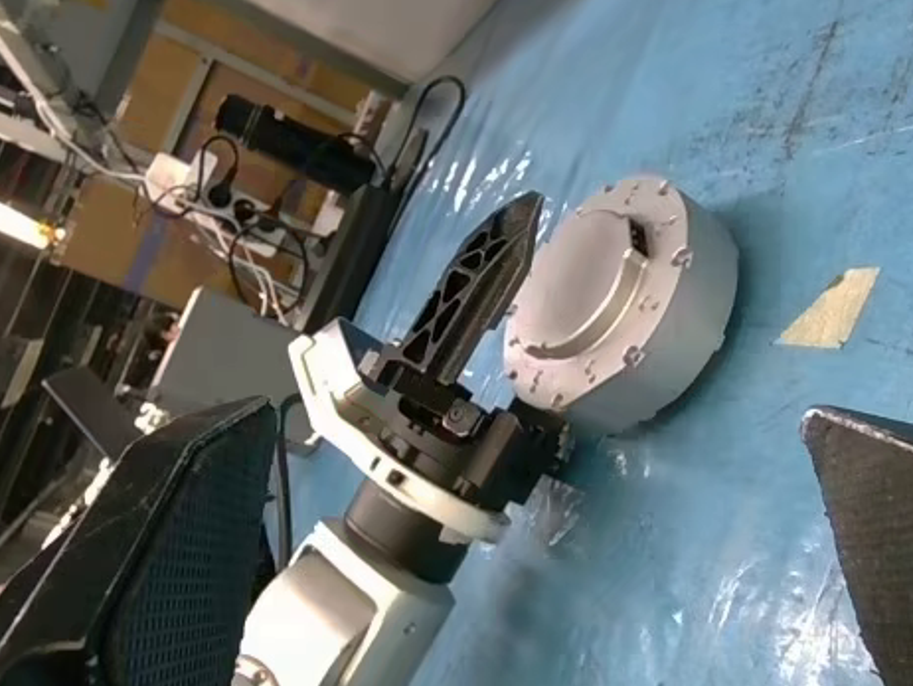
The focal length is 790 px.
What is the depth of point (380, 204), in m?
0.920
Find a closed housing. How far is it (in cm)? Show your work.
Location: (621, 309)
Opposite edges: (549, 411), (697, 201)
Apparent size = √((697 − 549)² + (411 − 201)²) = 257 px
Real size ≈ 8.5 cm
Distance from the camera = focal length × real size ÷ apparent size = 790 × 8.5 ÷ 257 = 26.1 cm
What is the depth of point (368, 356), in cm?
27.8
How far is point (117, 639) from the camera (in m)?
0.061
